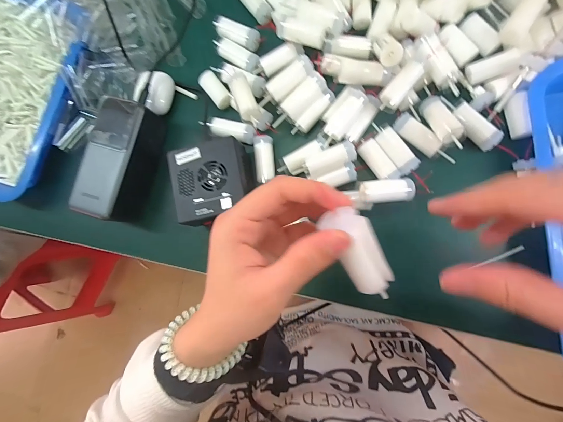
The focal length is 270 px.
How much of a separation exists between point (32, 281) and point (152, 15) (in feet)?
4.117

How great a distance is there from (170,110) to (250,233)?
0.845 feet

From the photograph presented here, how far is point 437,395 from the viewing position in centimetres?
27.9

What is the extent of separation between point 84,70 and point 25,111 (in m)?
0.110

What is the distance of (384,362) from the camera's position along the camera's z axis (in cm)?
33.3

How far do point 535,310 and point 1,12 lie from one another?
613 mm

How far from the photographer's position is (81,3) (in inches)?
13.02

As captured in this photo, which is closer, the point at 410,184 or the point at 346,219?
the point at 346,219

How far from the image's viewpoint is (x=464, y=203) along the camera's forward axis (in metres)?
0.142

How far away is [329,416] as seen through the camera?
0.260m

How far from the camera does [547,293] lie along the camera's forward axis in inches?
4.47

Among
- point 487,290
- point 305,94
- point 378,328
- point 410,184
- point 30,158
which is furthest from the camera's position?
point 378,328

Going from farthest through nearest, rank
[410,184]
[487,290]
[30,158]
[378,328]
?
[378,328]
[30,158]
[410,184]
[487,290]

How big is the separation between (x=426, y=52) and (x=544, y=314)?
9.46 inches

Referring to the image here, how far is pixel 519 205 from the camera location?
0.119 m

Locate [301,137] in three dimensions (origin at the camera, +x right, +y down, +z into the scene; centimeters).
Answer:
(2.3, -8.4, 31.0)

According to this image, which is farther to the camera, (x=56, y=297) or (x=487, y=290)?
(x=56, y=297)

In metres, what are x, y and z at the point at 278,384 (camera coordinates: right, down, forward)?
(-0.003, 0.207, 0.326)

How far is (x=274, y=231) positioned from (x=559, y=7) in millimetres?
341

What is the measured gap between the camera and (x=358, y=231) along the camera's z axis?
14.7cm

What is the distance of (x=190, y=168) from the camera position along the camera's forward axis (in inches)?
10.79

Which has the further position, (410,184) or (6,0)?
(6,0)

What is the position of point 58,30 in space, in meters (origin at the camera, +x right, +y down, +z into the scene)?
(-0.265, -0.214, 0.325)
